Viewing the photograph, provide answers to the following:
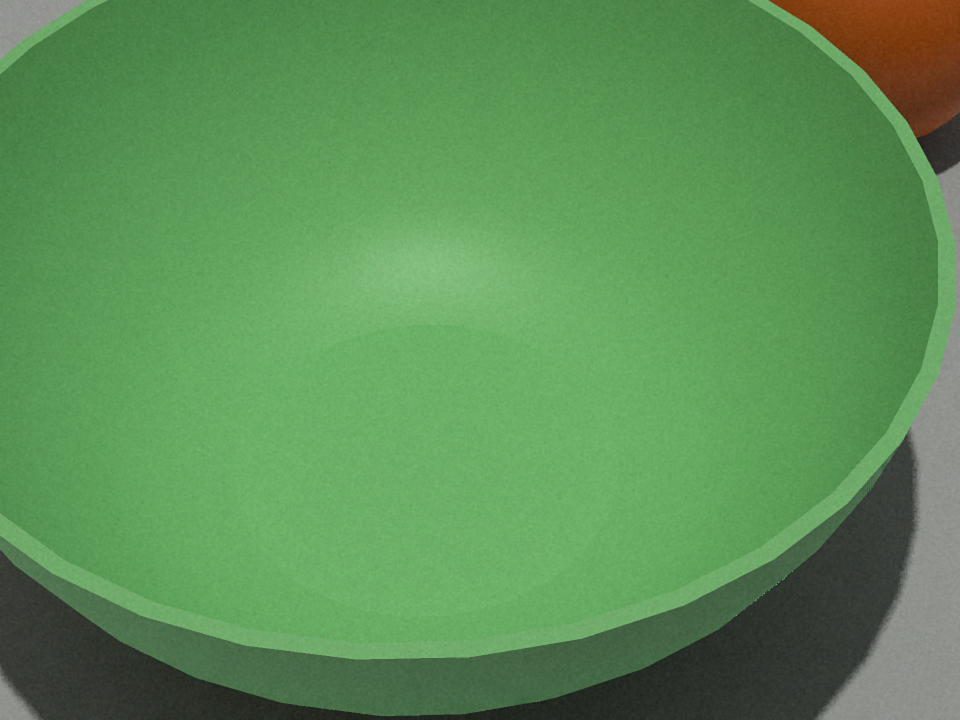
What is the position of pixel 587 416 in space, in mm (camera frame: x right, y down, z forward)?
(22, 12, 414)

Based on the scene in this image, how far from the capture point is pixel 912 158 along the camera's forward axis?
1.210ft

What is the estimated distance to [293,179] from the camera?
436 mm

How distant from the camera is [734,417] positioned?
39.8cm

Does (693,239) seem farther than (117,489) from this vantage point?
Yes

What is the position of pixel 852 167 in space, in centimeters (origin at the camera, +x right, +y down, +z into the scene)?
(7.3, -3.8, 38.9)

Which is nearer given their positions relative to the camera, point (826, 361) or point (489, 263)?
point (826, 361)

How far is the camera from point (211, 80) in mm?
426

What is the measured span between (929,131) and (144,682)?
221 mm

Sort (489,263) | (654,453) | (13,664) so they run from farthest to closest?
(489,263) > (654,453) > (13,664)

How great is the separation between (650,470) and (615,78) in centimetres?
8.7

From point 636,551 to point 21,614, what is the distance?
120 millimetres

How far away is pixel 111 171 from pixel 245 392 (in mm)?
54

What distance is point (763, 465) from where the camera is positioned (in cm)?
38.3

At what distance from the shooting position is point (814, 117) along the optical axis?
397mm

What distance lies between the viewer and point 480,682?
30.2 centimetres

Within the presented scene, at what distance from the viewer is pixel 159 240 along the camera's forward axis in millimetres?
422

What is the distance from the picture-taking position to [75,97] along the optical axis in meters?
0.41

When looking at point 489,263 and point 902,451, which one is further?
point 489,263

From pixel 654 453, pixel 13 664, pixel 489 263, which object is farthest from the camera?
pixel 489 263

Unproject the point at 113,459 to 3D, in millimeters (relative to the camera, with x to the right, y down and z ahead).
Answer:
(-72, 20, 392)

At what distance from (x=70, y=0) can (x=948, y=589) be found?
0.28m

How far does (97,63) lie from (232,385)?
0.237 ft
